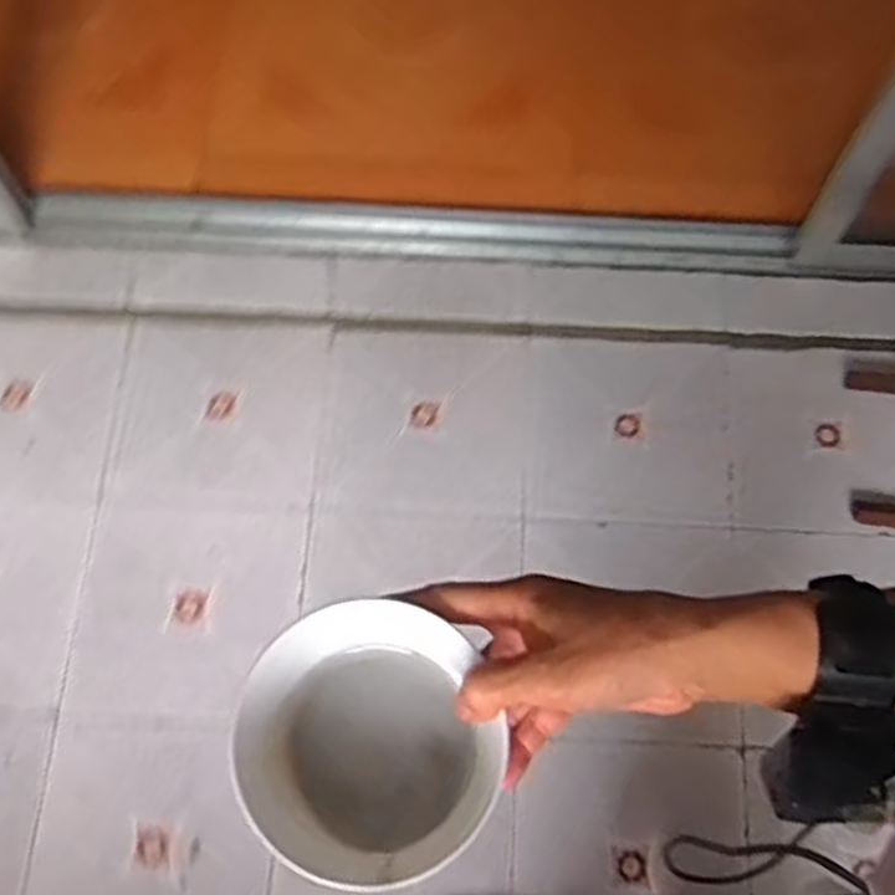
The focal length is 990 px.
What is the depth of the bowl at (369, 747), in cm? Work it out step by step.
Endpoints: (369, 598), (369, 894)
Actual size ≈ 13.0 cm
Size in pixels = 894 - 598 = 296 px
Depth = focal length * actual size / size in pixels = 990 * 13.0 / 296 = 43.5 cm
